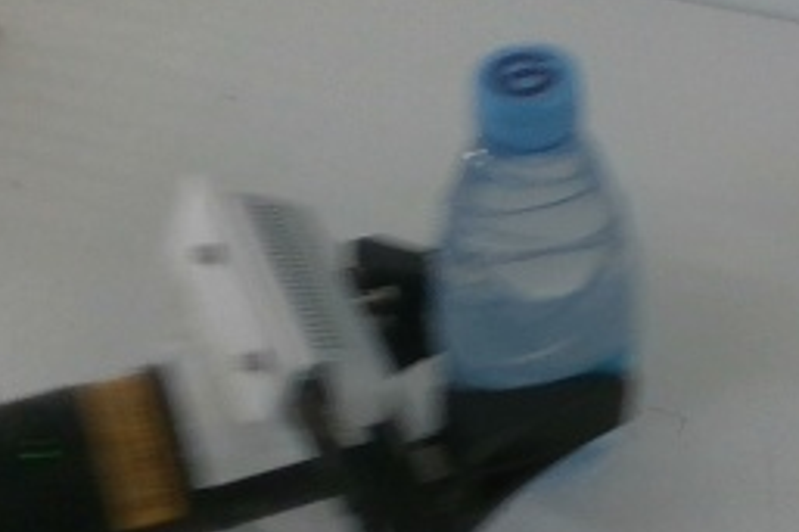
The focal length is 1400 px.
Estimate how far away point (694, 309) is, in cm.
56.3
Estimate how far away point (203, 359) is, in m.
0.398
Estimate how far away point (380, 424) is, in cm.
39.0
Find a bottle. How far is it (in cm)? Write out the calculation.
Location: (533, 262)
Edges: (536, 45), (536, 384)
Span in pixels = 384 - 45 = 339 px
Physical span ≈ 9.9 cm
Distance = focal length · physical span / span in pixels = 1400 · 9.9 / 339 = 40.9 cm
